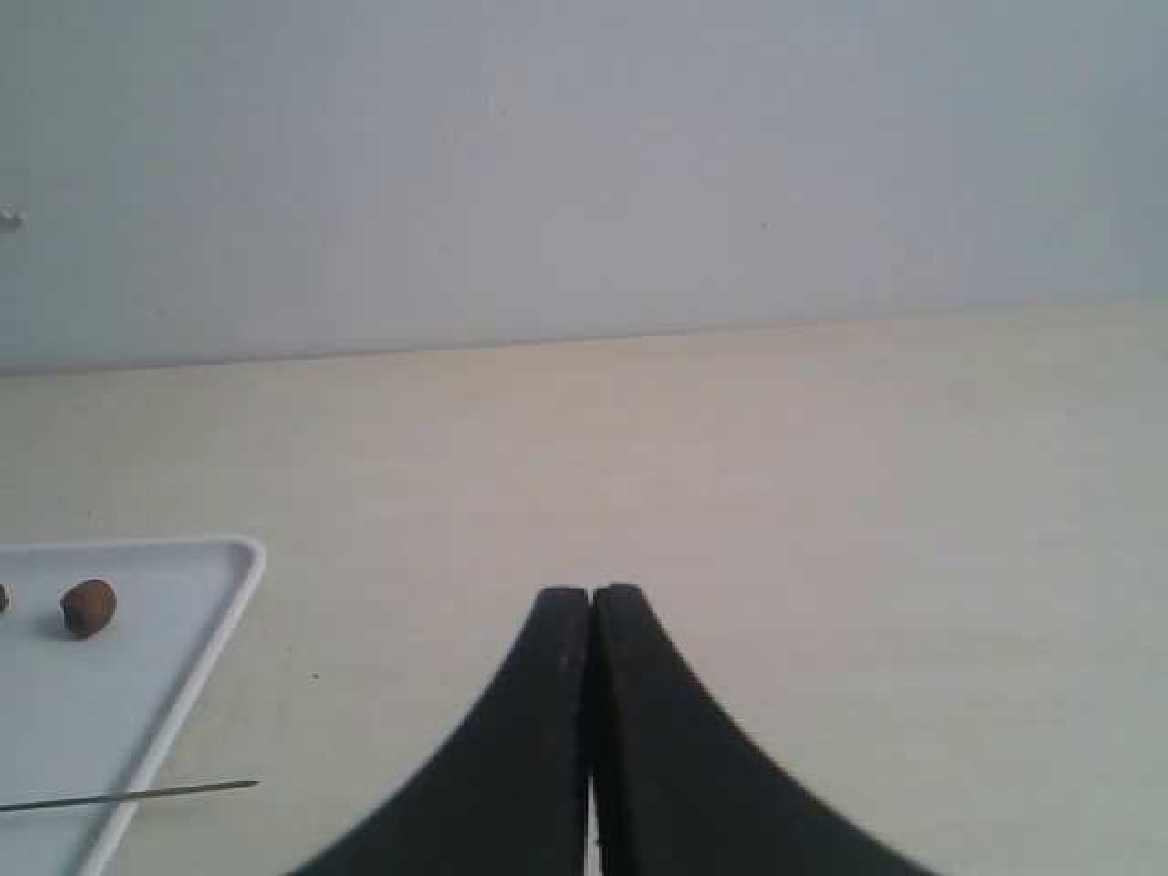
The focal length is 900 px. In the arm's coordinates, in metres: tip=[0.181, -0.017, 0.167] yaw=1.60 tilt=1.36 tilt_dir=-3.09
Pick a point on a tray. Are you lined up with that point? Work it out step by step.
Tray: at (165, 621)
Where the gripper would land if it went straight down: below the image
Error right in the image: about -0.219 m
Error up in the image: about 0.232 m
Image right, in the arm's axes = (cos(yaw), sin(yaw)) = (cos(1.60), sin(1.60)) = (-0.029, 1.000)
Image up, in the arm's axes = (-sin(yaw), cos(yaw)) = (-1.000, -0.029)
Move = error right * image right + error up * image up = -0.219 * (-0.029, 1.000) + 0.232 * (-1.000, -0.029) = (-0.226, -0.226) m
Target = tip + move = (0.181, -0.017) + (-0.226, -0.226) = (-0.045, -0.243) m
Length of the move = sqrt((-0.226)^2 + (-0.226)^2) = 0.320 m
Lined up (within 0.02 m)? 0.320 >= 0.02, so no
